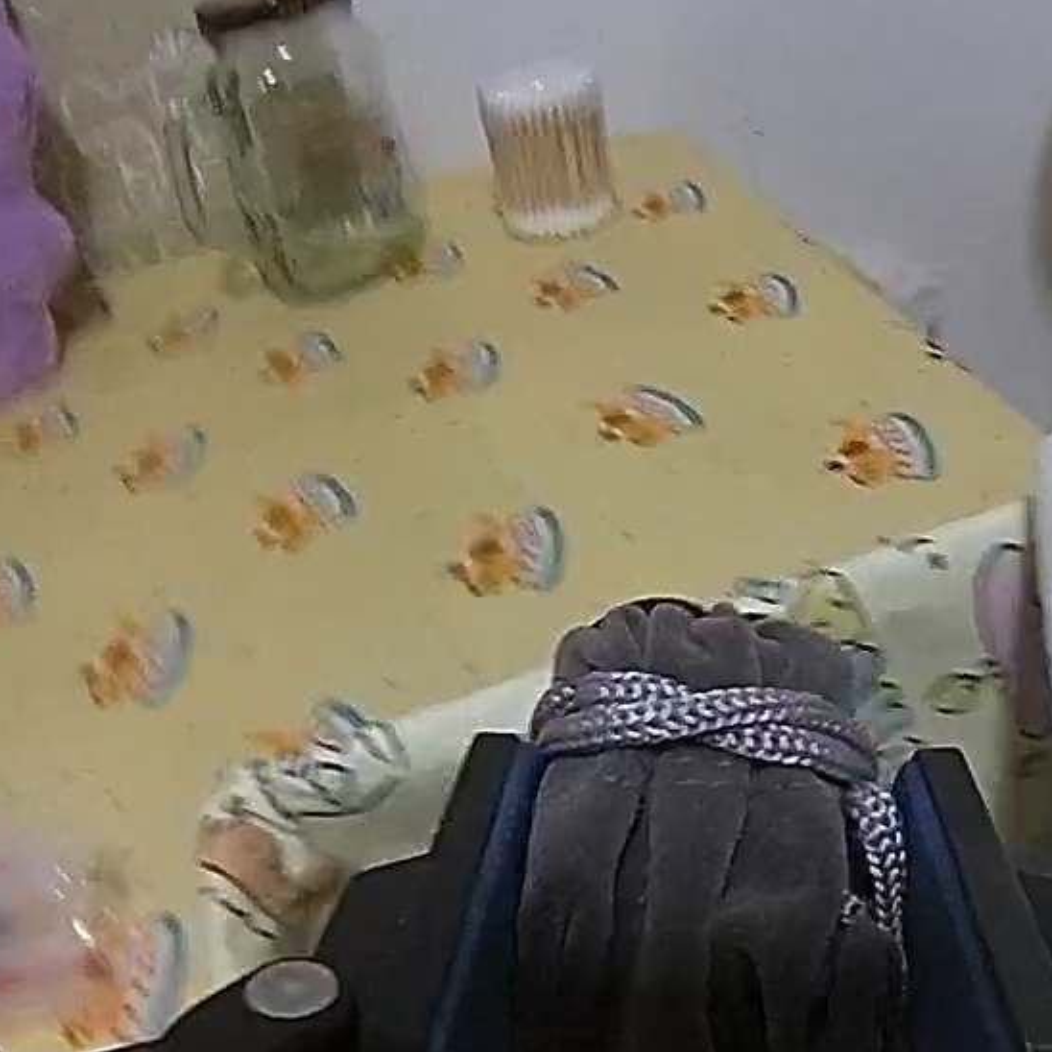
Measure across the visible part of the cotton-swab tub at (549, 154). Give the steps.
Physical size ≈ 5.6 cm
Edges: (489, 162), (608, 141)
Size in the image = sqrt((608 - 489)^2 + (162 - 141)^2) = 121 px
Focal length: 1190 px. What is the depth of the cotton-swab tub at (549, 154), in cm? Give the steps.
Distance = focal length * physical size / size in the image = 1190 * 5.6 / 121 = 55.1 cm
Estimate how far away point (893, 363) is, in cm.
41.1
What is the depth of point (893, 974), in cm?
9.9
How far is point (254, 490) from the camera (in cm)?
39.2
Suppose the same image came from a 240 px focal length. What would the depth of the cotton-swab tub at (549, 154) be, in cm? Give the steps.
Distance = focal length * physical size / size in the image = 240 * 5.6 / 121 = 11.1 cm
